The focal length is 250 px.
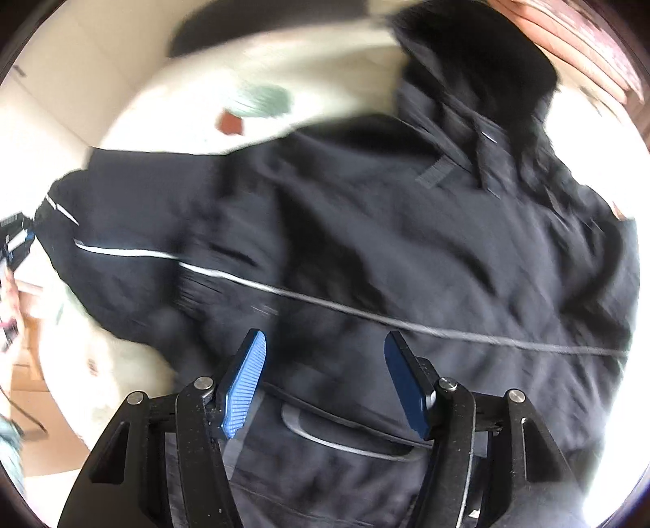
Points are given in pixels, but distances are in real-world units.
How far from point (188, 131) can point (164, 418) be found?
14.73 inches

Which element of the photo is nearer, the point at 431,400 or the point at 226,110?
the point at 431,400

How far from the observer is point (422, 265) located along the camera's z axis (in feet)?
0.522

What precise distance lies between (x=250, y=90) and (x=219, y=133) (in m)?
0.101

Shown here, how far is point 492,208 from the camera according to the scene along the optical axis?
0.529 ft

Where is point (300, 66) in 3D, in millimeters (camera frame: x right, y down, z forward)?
(-40, -331, 303)

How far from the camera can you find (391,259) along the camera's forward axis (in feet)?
0.531

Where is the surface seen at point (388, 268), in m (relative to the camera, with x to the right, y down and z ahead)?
(0.041, -0.002, 0.161)

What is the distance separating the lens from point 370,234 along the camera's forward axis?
0.547ft

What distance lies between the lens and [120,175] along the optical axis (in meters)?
0.238

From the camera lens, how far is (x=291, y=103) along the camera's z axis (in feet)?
0.915

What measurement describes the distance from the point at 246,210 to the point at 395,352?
15.8 cm

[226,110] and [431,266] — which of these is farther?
[226,110]

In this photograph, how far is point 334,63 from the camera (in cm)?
29.4

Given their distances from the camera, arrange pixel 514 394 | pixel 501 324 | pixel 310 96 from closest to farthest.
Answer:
pixel 514 394
pixel 501 324
pixel 310 96

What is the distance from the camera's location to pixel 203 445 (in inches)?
1.76

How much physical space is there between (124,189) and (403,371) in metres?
0.355

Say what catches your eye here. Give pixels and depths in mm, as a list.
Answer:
- large black jacket (406, 252): 162 mm
